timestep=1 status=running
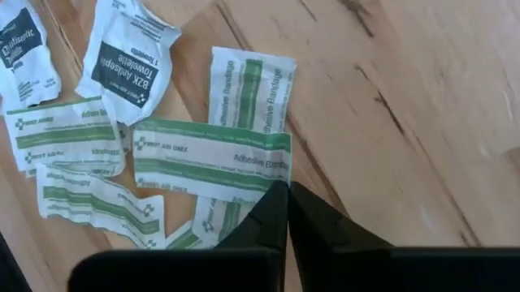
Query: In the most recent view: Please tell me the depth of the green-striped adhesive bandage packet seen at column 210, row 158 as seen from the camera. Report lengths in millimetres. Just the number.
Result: 116
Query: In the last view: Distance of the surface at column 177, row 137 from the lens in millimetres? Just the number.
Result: 120
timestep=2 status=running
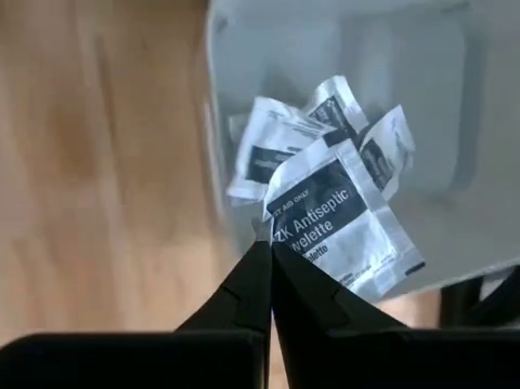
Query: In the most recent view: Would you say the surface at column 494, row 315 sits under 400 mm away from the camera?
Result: Yes
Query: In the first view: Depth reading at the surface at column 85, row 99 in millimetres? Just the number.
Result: 134
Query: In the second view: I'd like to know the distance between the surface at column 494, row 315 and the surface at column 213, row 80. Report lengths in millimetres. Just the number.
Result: 266
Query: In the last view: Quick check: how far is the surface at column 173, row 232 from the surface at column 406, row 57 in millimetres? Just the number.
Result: 179
